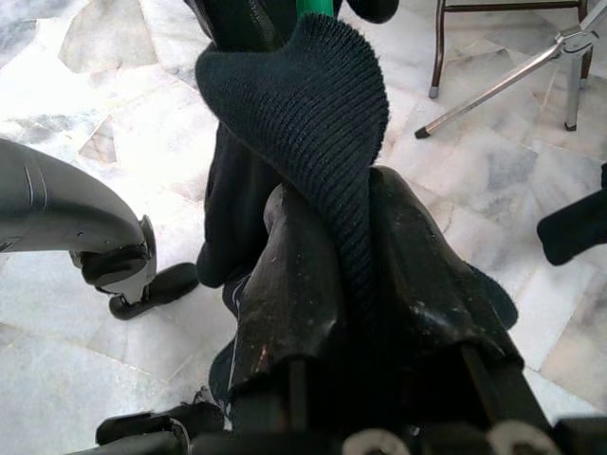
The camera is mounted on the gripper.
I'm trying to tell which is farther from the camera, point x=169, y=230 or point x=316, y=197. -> point x=169, y=230
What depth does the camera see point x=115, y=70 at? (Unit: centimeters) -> 101.4
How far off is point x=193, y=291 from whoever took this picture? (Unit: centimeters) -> 80.7
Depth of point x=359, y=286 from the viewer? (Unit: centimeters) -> 6.2
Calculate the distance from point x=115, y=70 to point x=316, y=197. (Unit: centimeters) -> 114.3
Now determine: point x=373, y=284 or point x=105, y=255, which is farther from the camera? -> point x=105, y=255
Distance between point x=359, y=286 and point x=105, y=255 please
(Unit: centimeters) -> 45.4
